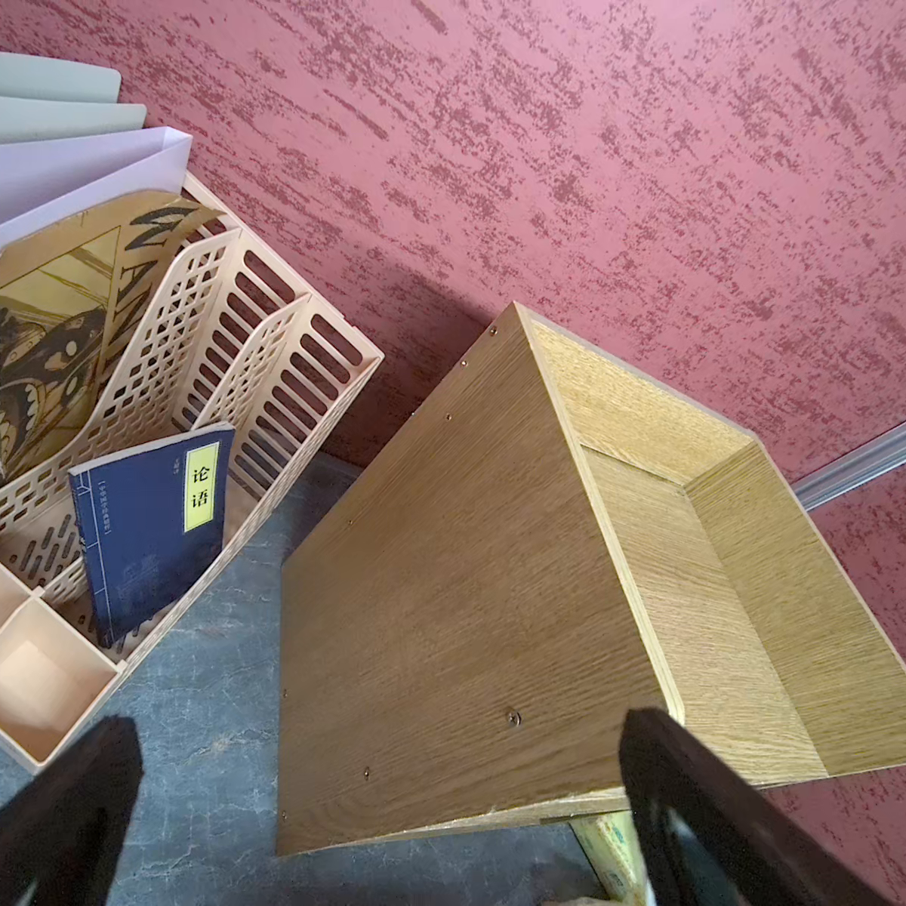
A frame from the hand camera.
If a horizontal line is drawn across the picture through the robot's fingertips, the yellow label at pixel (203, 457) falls above it.
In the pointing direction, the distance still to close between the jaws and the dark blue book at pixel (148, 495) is 29.8 cm.
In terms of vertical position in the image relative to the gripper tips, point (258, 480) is further up.
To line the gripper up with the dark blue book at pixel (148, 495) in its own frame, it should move 19.3 cm to the left and 13.5 cm down.
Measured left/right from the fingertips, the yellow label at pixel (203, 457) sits 15.5 cm to the left.
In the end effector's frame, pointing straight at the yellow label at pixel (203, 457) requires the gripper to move down.
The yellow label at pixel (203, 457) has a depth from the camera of 44.4 cm.
